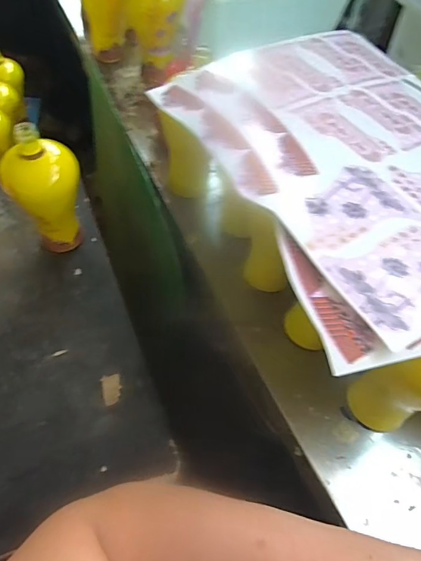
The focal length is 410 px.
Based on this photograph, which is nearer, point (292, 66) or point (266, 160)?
point (266, 160)

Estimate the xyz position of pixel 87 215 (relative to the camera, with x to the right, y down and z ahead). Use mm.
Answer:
(-226, -118, 744)

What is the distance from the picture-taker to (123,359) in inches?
23.20

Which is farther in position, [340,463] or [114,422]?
[114,422]

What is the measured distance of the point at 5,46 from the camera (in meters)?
1.384

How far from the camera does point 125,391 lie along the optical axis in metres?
0.563

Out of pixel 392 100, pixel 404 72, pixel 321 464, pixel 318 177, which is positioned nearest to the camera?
pixel 318 177

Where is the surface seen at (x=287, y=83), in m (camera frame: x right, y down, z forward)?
(0.087, -0.226, 0.500)

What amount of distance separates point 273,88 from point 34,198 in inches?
13.73

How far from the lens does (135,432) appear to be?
53.0 centimetres

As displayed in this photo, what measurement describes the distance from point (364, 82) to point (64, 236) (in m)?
0.474

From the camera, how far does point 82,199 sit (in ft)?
2.504

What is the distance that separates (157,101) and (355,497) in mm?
498

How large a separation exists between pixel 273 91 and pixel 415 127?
0.159m

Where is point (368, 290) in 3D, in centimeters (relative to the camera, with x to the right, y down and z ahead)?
(12.7, 0.9, 33.8)

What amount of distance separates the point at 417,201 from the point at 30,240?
594 millimetres

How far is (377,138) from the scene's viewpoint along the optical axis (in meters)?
0.444

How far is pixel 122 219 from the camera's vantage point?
1032 mm

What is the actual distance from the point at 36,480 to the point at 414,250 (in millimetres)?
498

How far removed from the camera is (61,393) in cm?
55.2

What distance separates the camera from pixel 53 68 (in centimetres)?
150.0

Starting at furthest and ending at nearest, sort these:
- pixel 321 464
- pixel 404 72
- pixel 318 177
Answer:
pixel 404 72, pixel 321 464, pixel 318 177

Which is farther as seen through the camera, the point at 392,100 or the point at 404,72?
the point at 404,72
